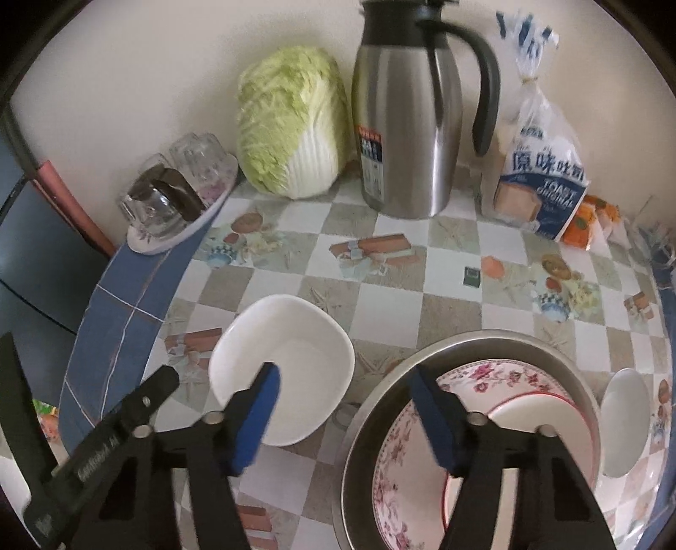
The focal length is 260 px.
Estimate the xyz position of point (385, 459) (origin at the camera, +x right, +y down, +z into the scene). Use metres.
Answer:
(0.029, 0.111, 0.152)

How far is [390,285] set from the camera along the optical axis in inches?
10.86

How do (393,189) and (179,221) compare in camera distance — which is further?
(179,221)

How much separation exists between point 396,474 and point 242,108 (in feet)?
1.257

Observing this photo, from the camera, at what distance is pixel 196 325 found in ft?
0.935

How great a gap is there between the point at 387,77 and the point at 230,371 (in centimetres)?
30.9

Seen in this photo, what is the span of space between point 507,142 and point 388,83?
142mm

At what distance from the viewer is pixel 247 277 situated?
308mm

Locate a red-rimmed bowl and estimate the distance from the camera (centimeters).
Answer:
(519, 416), 12.8 centimeters

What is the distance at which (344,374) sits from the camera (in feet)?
0.592

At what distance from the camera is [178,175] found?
0.303 metres

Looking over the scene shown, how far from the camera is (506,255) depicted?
273 millimetres

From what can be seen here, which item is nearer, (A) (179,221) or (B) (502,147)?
(B) (502,147)

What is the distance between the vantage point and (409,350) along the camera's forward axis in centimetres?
24.0

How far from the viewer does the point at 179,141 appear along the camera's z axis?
0.388 m

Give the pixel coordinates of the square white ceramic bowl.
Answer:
(282, 367)

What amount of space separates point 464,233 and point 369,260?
12.9 cm

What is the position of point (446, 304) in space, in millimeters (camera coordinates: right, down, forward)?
(108, 7, 256)

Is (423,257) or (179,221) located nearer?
(423,257)
